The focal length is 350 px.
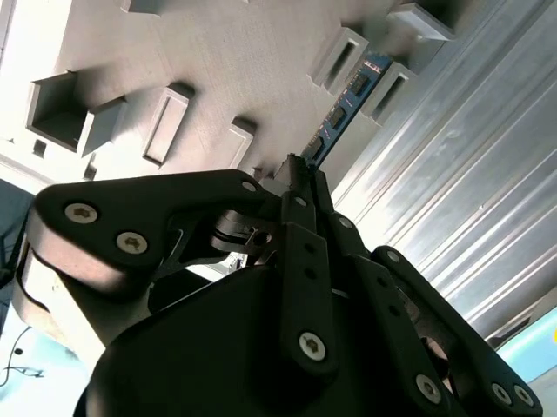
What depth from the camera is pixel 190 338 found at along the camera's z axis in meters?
0.064

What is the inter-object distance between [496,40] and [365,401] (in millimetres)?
236

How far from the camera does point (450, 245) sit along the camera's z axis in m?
0.286

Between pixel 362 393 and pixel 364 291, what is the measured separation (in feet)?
0.088

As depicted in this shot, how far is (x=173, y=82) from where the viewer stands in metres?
0.225

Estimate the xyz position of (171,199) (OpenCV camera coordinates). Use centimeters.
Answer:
(-2.9, -0.2, 9.4)

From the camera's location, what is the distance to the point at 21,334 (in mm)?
1407

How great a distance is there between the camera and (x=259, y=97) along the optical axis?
0.228m

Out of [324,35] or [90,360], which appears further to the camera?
[324,35]

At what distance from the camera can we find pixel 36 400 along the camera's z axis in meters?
1.583

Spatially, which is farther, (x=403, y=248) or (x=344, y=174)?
(x=403, y=248)

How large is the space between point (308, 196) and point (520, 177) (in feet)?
0.676

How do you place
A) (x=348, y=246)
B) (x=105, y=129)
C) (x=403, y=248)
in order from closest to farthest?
(x=348, y=246)
(x=105, y=129)
(x=403, y=248)

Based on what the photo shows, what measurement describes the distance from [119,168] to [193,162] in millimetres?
61

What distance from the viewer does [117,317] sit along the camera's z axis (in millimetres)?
71

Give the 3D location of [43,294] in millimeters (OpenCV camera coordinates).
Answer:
(-55, 21, 80)

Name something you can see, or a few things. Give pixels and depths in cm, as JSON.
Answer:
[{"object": "grey fixture plate", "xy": [218, 69], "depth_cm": 22.0}]

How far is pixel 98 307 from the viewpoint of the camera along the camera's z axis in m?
0.071
